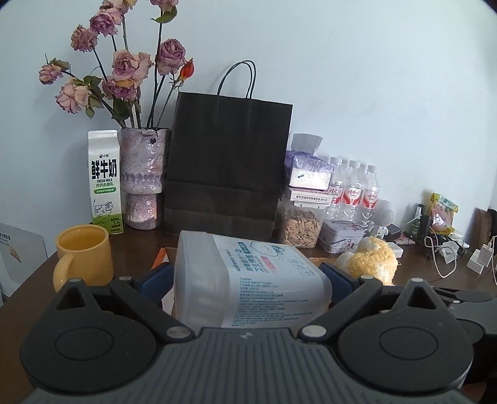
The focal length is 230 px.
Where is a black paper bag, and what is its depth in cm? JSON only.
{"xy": [230, 162], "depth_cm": 49.7}
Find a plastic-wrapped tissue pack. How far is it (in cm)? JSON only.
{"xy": [309, 171], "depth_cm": 48.7}
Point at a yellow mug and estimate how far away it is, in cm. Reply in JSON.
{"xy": [84, 255], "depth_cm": 27.1}
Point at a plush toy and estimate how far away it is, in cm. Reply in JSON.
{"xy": [370, 258], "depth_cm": 18.5}
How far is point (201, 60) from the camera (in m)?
0.509
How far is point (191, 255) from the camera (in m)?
0.117
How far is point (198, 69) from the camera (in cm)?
51.6
